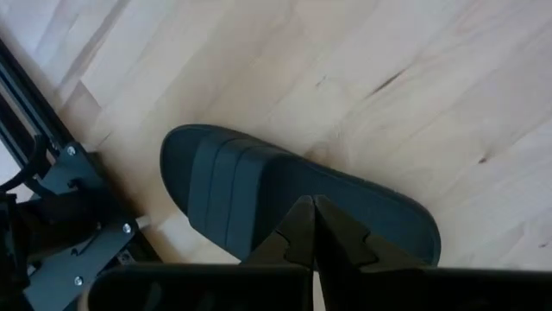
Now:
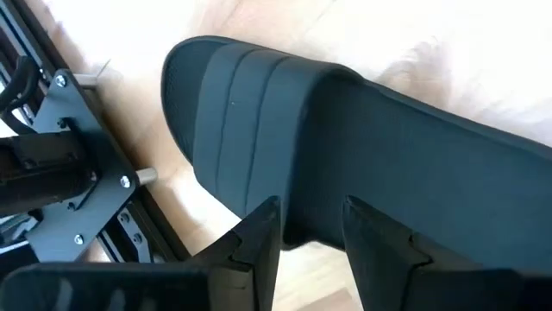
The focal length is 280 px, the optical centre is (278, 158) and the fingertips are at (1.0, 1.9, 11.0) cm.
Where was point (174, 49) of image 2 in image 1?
[170, 133]
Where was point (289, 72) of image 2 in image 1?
[251, 156]
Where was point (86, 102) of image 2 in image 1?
[93, 167]
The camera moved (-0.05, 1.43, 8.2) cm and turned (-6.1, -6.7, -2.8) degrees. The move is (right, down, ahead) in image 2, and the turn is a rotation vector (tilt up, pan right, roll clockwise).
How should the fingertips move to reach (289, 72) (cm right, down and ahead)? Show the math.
Same point in image 1: (251, 156)
Lens distortion: small
Without the rotation = (251, 156) rotated by (6.1, 6.7, 2.8) degrees = (285, 126)
Shift in y = 126 − 72 = 54 px
Pixels from centre = 126 − 158 = -32 px
Depth = (focal length × move down − pixels from centre × move ahead) / shift = (280 × 1.43 − (-32) × 8.2) / 54 = (400.4 − (-262.4)) / 54 = 662.8 / 54 = 12.3 cm
Right of the camera = (x − centre x) × depth / focal length = (289 − 278) × 12.3 / 280 = 0.5 cm
Down from the camera = (y − centre y) × depth / focal length = (72 − 158) × 12.3 / 280 = -3.8 cm
Offset = (right, down, depth) − fingertips = (0.5, -3.8, 12.3) − (1.0, 1.9, 11.0) = (-0.5, -5.7, 1.3) cm
Is that point where the fingertips would close? no
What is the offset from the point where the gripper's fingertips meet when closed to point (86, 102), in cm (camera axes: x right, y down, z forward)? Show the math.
Same point in image 1: (93, 167)
Lens distortion: small
Without the rotation = (93, 167) rotated by (6.1, 6.7, 2.8) degrees = (137, 130)
Shift in x = 137 − 86 = 51 px
Pixels from centre = 137 − 278 = -141 px
Depth = (focal length × move right − pixels from centre × move ahead) / shift = (280 × (-0.05) − (-141) × 8.2) / 51 = (-14 − (-1156.2)) / 51 = 1142.2 / 51 = 22.4 cm
Right of the camera ≈ -15.5 cm
Down from the camera ≈ -4.5 cm
Offset = (right, down, depth) − fingertips = (-15.5, -4.5, 22.4) − (1.0, 1.9, 11.0) = (-16.5, -6.4, 11.4) cm
Is that point where the fingertips would close? no
